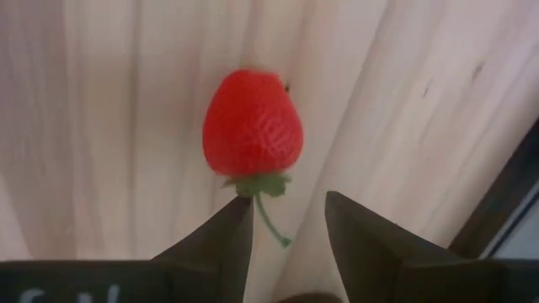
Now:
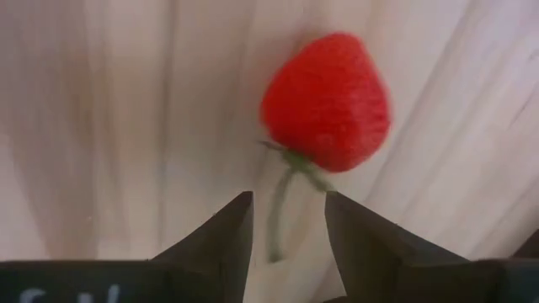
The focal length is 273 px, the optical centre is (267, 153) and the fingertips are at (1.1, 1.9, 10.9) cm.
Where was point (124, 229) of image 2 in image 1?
[99, 236]
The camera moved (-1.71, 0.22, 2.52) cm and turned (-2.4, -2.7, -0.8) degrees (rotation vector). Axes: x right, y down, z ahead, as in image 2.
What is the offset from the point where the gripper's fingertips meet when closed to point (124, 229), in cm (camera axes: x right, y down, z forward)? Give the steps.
Match in image 1: (99, 236)
Lens distortion: small, but the parallax is too slight for a reliable depth
Estimated depth ≈ 12.0 cm
Right of the camera = (x - centre x) × depth / focal length = (124 - 267) × 12.0 / 273 = -6.3 cm
Down from the camera = (y - centre y) × depth / focal length = (229 - 153) × 12.0 / 273 = 3.3 cm
From the fingertips = (right, down, depth) - fingertips = (-6.3, 3.3, 12.0) - (1.1, 1.9, 10.9) = (-7.4, 1.4, 1.1) cm
Between the fingers? no
